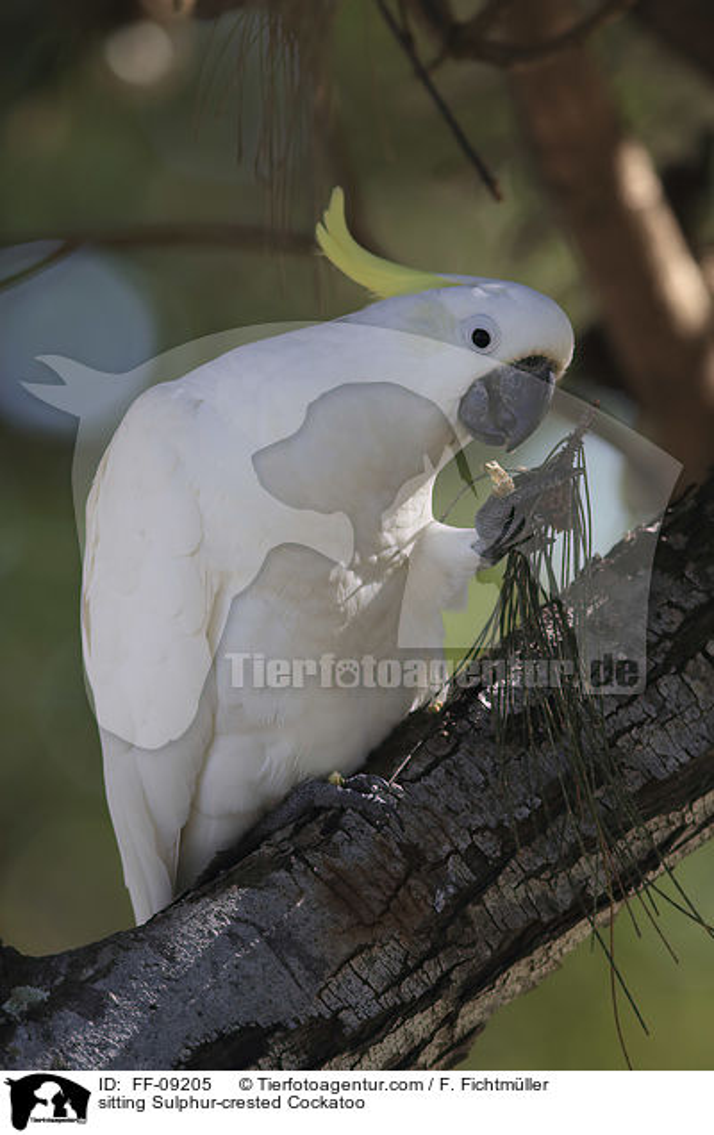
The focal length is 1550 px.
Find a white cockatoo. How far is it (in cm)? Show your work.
Location: (291, 548)
Endpoints: (125, 880), (452, 281)
Size in the image = sqrt((452 - 125)^2 + (880 - 281)^2) = 682 px
Actual size: about 37.0 cm
Distance from the camera = focal length * actual size / size in the image = 1550 * 37.0 / 682 = 84.1 cm
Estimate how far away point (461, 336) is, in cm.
81.1
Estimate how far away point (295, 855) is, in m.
0.77
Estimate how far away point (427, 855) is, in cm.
76.5
